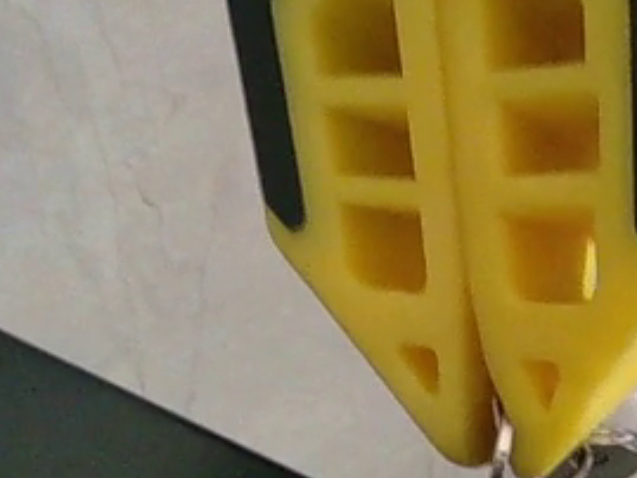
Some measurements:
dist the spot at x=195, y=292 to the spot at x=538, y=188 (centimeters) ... 26.8
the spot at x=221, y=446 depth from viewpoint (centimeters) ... 12.5
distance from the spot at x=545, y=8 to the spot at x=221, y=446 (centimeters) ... 6.9
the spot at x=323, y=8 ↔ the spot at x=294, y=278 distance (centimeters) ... 25.3
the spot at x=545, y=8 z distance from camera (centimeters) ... 9.4
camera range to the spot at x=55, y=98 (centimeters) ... 41.5
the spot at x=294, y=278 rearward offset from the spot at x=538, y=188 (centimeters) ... 25.9
